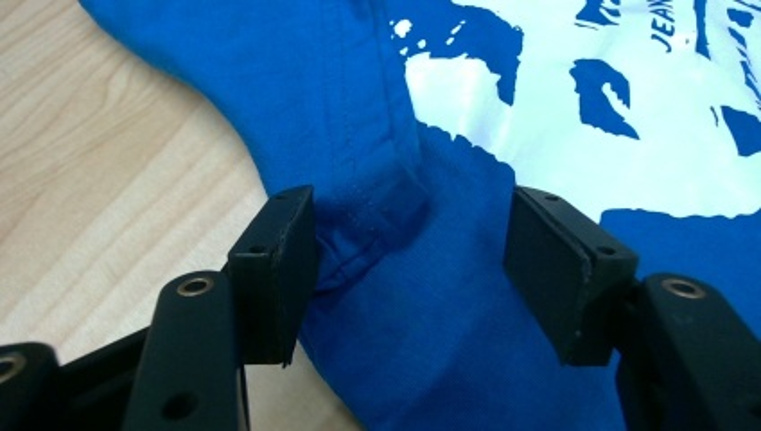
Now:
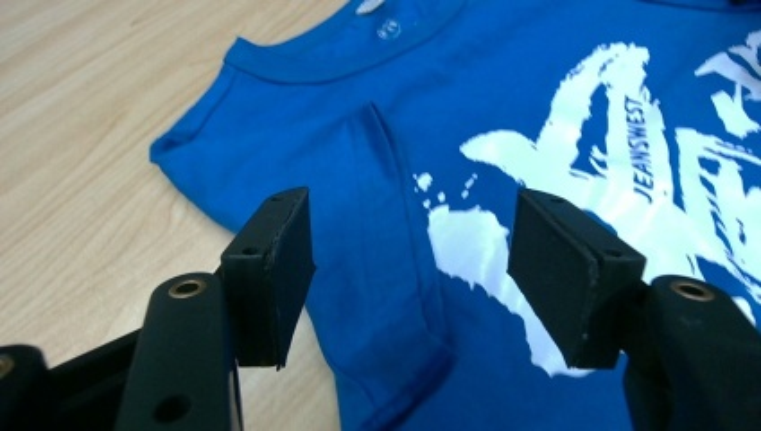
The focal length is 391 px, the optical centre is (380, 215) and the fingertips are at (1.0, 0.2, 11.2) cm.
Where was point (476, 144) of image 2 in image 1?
out of view
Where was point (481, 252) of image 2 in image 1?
[464, 102]
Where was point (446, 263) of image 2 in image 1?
[424, 113]
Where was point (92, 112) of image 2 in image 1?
out of view
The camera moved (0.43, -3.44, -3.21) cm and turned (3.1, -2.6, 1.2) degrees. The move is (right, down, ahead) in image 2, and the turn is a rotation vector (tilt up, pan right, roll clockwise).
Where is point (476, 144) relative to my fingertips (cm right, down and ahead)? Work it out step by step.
In image 1: out of view, so can't triangulate
Depth ≈ 17.4 cm
Right of the camera = (x - centre x) × depth / focal length = (476 - 380) × 17.4 / 391 = 4.3 cm
Down from the camera = (y - centre y) × depth / focal length = (144 - 215) × 17.4 / 391 = -3.2 cm
Offset = (right, down, depth) - fingertips = (4.3, -3.2, 17.4) - (1.0, 0.2, 11.2) = (3.3, -3.4, 6.2) cm
Between the fingers? no
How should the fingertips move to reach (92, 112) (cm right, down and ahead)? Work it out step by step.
In image 1: out of view, so can't triangulate
Depth ≈ 21.2 cm
Right of the camera ≈ -15.8 cm
Down from the camera ≈ -5.7 cm
Offset = (right, down, depth) - fingertips = (-15.8, -5.7, 21.2) - (1.0, 0.2, 11.2) = (-16.8, -5.9, 10.0) cm
Between the fingers? no
